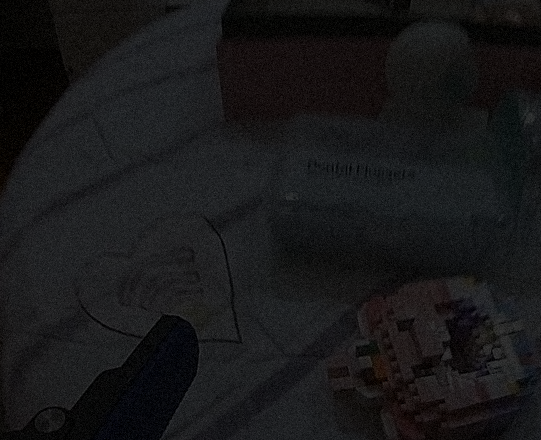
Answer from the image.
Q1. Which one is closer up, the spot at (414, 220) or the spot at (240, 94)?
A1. the spot at (414, 220)

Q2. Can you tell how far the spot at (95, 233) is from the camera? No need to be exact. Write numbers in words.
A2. twenty centimetres

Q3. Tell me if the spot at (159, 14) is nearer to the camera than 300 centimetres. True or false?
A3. true

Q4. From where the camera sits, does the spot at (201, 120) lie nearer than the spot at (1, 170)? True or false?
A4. true

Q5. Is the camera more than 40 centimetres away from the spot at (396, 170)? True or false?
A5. false

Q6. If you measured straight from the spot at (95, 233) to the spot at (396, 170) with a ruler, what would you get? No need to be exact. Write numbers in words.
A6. thirteen centimetres

